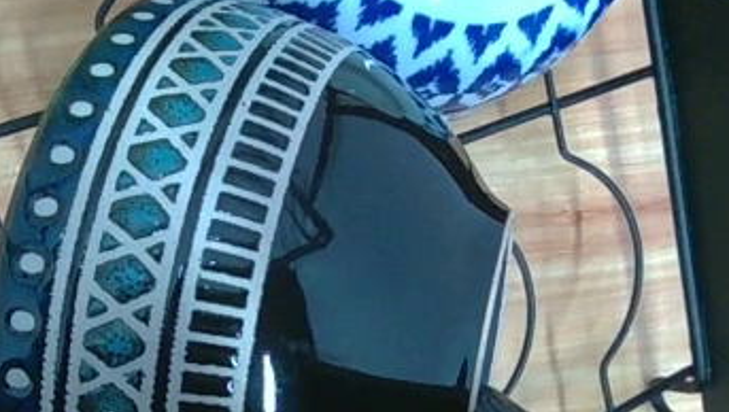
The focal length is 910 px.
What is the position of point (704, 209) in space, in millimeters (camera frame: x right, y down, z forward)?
(98, 2, 277)

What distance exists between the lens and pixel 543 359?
0.932ft

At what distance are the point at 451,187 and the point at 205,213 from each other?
0.04 m

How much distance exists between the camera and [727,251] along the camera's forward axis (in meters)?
0.27

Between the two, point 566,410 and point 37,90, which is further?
point 566,410

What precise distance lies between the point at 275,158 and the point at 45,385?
40 mm

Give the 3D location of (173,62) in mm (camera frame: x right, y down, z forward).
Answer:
(-25, -18, 118)

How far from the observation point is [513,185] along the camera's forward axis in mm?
272

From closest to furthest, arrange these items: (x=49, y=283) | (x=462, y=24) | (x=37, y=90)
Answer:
(x=49, y=283), (x=462, y=24), (x=37, y=90)

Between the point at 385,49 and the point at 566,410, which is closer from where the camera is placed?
the point at 385,49

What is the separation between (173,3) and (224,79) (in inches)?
0.76

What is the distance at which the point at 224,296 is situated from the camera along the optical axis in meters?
0.11

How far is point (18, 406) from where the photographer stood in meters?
0.11

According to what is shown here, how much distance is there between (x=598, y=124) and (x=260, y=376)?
195 millimetres

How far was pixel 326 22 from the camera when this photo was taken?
0.602 feet

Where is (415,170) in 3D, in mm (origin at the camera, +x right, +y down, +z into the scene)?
(6, -5, 126)

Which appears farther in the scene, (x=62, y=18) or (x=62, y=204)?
(x=62, y=18)

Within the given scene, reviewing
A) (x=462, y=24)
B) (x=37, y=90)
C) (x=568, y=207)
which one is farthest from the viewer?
(x=568, y=207)

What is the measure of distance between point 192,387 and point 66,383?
0.02 m

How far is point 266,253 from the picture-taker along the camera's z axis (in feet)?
0.36

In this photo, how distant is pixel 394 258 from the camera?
12.0 cm

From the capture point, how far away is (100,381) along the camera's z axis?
10.6 cm
